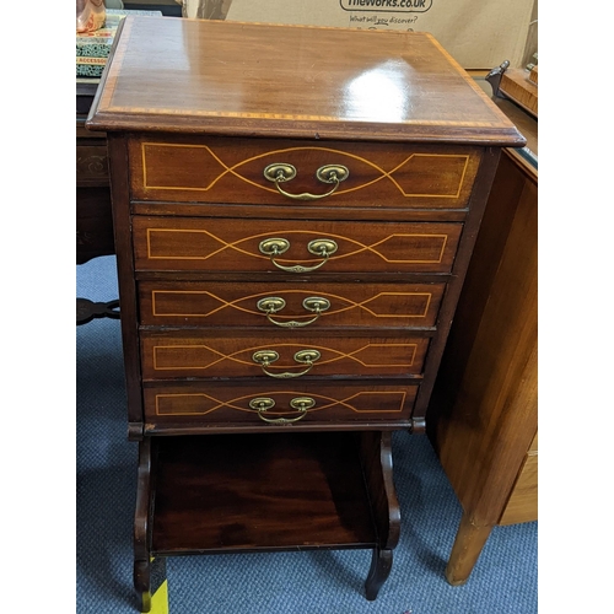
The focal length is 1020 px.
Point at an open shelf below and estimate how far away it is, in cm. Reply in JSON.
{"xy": [259, 493], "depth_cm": 172.8}
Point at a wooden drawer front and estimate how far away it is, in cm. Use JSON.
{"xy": [254, 155], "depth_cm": 127.0}
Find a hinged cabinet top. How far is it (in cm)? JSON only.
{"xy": [290, 82], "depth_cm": 135.9}
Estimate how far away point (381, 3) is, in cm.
174.1
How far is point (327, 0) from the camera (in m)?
1.73
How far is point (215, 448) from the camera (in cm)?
180.2
